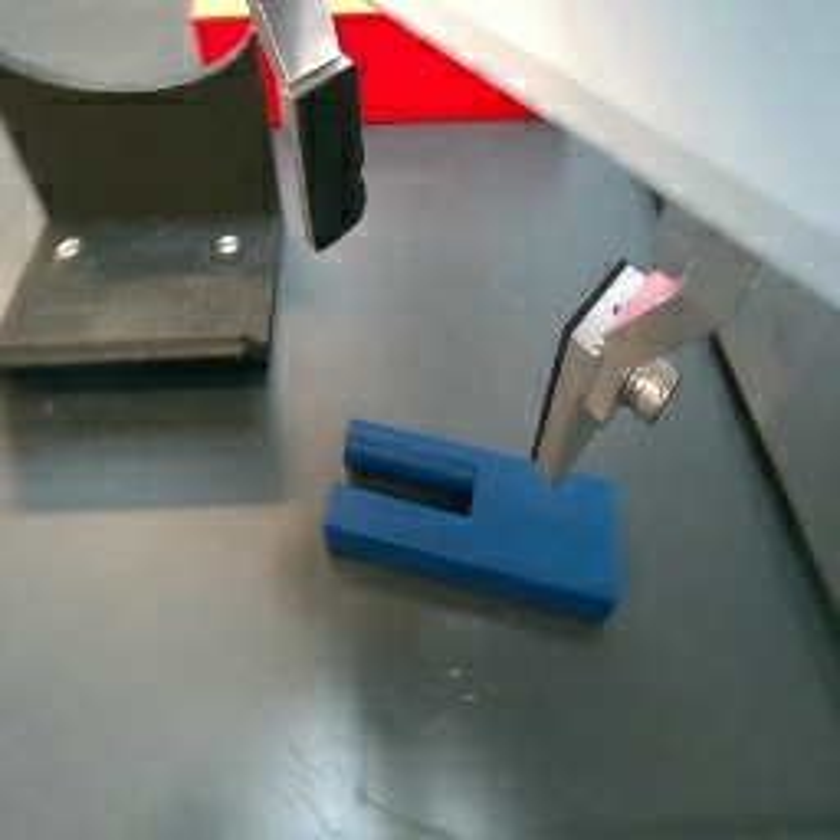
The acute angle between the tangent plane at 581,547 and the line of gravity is 89°.
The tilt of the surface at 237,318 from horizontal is 0°.
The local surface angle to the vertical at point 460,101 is 1°.
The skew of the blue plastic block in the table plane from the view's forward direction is 82°.
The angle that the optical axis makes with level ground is 53°.
